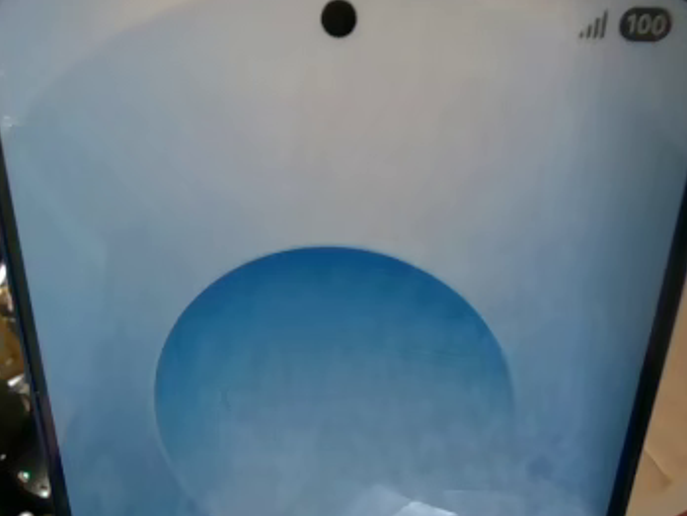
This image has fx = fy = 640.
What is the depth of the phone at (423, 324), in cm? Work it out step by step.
Physical size ≈ 7.5 cm
Edges: (22, 324), (670, 324)
Size in the image = 670 - 22 = 648 px
Distance from the camera = focal length * physical size / size in the image = 640 * 7.5 / 648 = 7.4 cm
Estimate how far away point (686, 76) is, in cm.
6.3
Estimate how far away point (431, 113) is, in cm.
6.5
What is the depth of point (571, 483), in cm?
8.1
